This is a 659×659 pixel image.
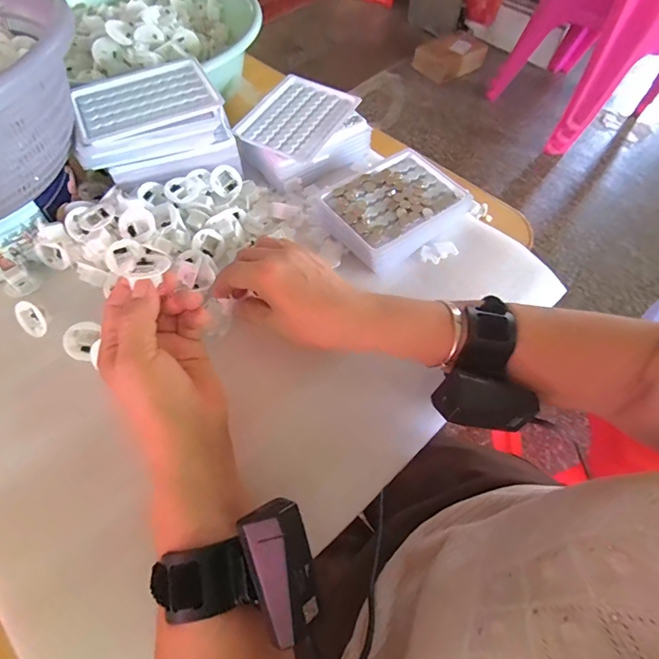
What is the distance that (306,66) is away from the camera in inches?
78.67

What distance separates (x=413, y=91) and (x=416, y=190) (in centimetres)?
161.6

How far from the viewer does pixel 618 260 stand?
143.9 cm

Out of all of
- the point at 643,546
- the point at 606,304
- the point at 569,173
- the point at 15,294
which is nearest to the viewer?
the point at 643,546

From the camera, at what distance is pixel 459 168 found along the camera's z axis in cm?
165.1

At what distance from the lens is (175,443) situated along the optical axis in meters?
0.26

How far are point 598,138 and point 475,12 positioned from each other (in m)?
0.95

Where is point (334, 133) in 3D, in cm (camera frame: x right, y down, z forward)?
(0.5, -22.0, 46.2)

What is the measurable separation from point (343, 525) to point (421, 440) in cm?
9.0

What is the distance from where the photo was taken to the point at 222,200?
0.43 meters

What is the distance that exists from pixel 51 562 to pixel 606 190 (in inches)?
76.91

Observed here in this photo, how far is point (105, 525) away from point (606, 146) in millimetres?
2175

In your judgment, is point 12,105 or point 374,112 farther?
point 374,112

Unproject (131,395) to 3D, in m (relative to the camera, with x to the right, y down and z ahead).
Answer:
(-0.124, 0.041, 0.257)

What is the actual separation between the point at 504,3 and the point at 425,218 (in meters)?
2.37

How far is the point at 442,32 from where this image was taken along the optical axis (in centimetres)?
219.4

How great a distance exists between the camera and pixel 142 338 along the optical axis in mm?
260

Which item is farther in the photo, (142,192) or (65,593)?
(142,192)

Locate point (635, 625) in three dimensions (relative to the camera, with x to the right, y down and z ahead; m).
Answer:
(0.139, 0.135, 0.194)

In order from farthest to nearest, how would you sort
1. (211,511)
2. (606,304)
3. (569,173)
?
(569,173) > (606,304) > (211,511)

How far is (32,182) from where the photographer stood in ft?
1.09

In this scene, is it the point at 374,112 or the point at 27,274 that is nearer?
the point at 27,274

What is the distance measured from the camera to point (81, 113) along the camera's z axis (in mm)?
385
